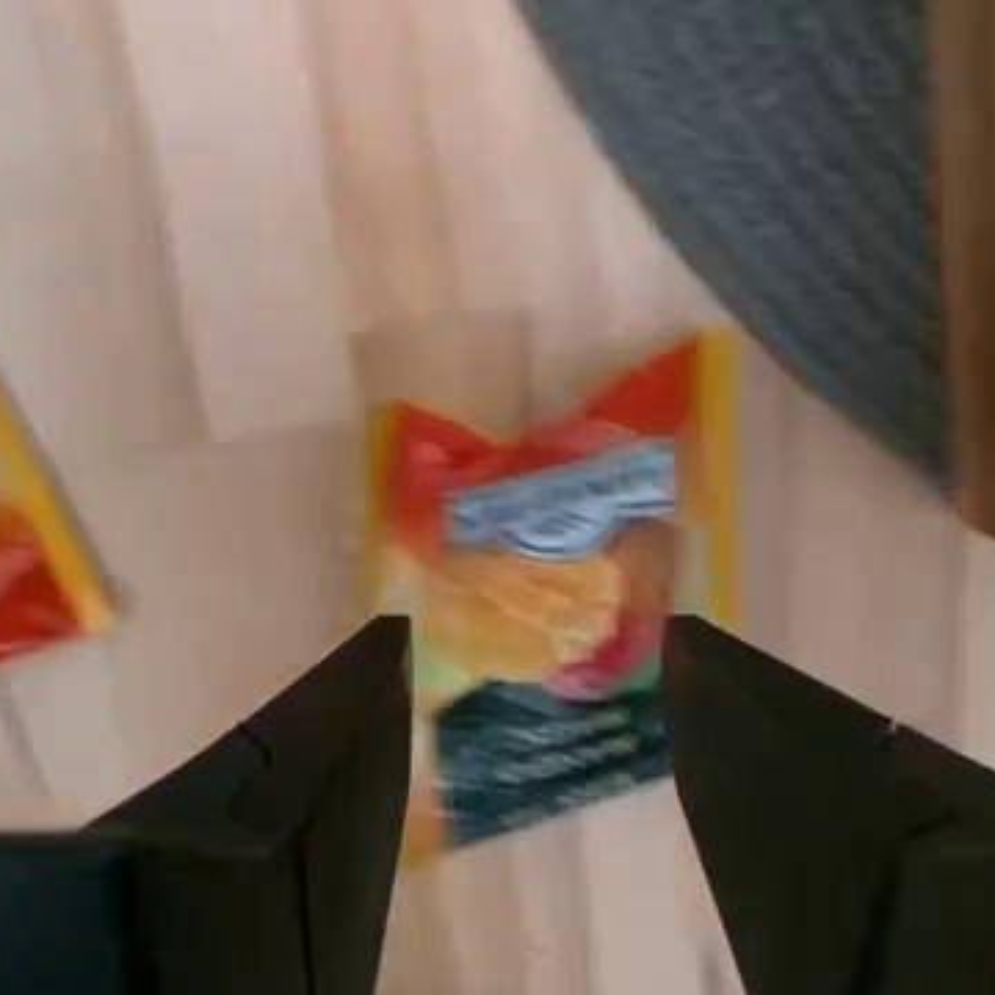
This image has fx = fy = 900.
Input: Is the orange-red tea sachet @ (548, 584) positioned less than 50 millimetres from the arm's fingertips?
Output: yes
